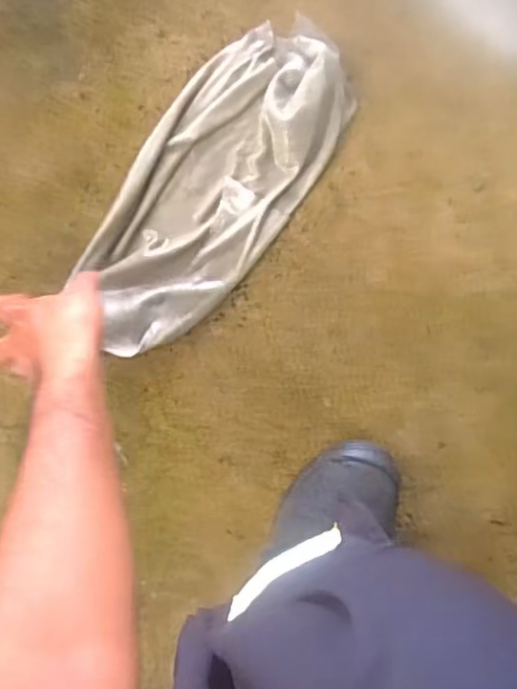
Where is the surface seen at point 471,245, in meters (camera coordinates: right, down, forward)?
(0.219, -0.102, 0.683)

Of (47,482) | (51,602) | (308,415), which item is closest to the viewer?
(51,602)

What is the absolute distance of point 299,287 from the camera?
0.68m

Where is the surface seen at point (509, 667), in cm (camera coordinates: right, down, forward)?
(8.1, 10.4, 21.2)

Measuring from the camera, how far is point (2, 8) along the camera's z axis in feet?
2.40

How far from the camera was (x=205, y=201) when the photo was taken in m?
0.69

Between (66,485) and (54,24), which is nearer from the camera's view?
(66,485)

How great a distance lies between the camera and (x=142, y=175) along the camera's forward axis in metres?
0.69

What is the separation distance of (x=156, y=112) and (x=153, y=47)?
7.3 centimetres

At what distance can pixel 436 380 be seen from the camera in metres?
0.68

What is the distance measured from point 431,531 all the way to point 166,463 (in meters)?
0.28

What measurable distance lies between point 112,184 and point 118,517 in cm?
39.9

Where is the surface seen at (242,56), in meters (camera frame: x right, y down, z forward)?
(-0.017, -0.305, 0.705)

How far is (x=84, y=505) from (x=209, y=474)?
10.63 inches

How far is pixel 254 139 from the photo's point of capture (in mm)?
692

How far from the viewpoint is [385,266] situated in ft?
2.24

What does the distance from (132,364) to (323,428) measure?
0.678ft

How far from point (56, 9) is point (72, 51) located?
0.179 feet

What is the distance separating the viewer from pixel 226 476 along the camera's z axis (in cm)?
67.0

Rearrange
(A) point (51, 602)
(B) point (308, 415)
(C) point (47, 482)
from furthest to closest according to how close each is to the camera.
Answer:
(B) point (308, 415)
(C) point (47, 482)
(A) point (51, 602)

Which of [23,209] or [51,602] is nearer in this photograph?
[51,602]

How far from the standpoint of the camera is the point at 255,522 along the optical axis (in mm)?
663
